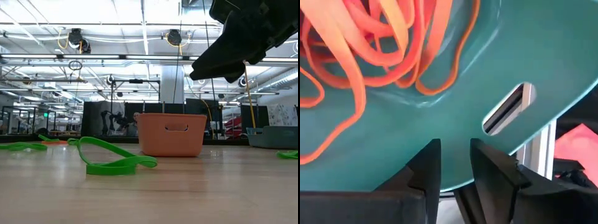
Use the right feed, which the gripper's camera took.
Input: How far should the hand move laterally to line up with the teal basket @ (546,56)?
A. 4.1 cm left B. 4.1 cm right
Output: B. 4.1 cm right
